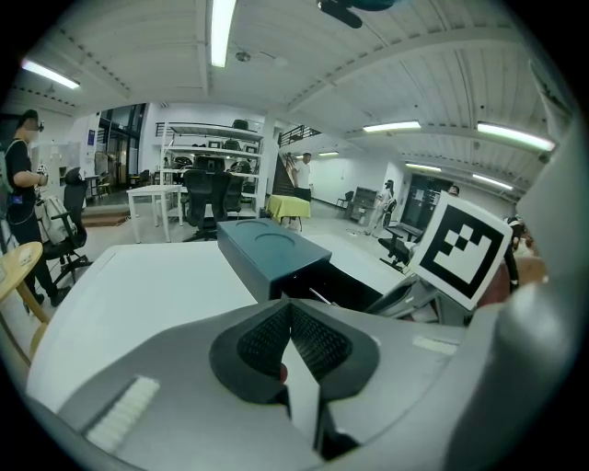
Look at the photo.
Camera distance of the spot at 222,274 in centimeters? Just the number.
26
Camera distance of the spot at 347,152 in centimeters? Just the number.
506
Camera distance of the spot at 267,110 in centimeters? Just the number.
266
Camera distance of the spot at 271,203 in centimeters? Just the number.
290
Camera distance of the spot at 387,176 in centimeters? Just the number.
410
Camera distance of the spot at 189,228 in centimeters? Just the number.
220
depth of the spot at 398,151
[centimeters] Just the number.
379
